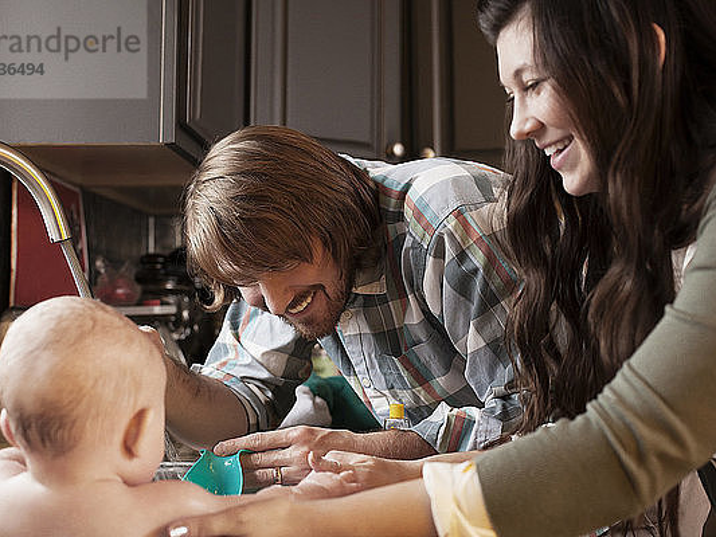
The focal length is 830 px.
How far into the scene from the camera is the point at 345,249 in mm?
1188

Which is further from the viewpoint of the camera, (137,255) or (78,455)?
(137,255)

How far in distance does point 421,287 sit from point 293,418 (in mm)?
358

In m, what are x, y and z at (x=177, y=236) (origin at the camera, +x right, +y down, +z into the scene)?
(-0.53, -0.09, 2.43)

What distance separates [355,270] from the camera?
1247 mm

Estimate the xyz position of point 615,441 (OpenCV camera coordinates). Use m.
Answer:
(0.18, 0.12, 0.57)

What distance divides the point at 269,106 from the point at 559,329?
130cm

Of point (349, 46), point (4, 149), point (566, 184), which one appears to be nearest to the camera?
point (566, 184)

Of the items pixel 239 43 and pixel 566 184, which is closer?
pixel 566 184

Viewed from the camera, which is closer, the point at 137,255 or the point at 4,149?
the point at 4,149

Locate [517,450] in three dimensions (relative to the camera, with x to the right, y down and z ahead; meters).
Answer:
(0.11, 0.13, 0.59)

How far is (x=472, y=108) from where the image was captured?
2.25 metres

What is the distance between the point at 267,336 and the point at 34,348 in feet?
2.82

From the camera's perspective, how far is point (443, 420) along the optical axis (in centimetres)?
110

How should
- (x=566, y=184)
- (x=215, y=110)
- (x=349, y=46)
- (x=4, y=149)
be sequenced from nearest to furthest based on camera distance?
(x=566, y=184), (x=4, y=149), (x=215, y=110), (x=349, y=46)

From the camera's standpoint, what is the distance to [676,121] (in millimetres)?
754

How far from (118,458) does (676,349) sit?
421 millimetres

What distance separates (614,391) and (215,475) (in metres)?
0.45

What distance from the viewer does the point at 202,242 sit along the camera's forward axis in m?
1.12

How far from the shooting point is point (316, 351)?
2.15 meters

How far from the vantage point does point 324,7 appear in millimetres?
2155

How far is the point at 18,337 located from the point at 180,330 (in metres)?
1.48

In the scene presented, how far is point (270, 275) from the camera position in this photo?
1.13 meters
